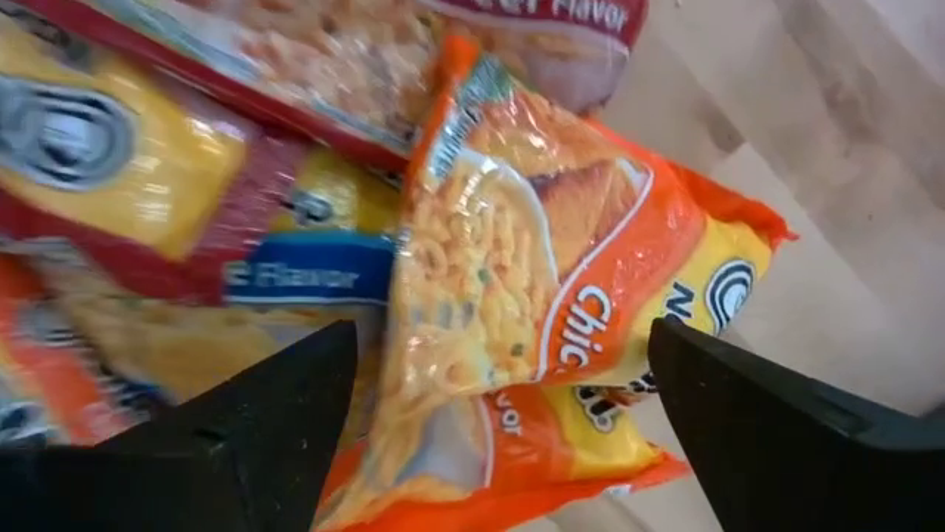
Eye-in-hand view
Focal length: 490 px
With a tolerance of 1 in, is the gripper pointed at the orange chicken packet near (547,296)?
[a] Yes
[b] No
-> [a] Yes
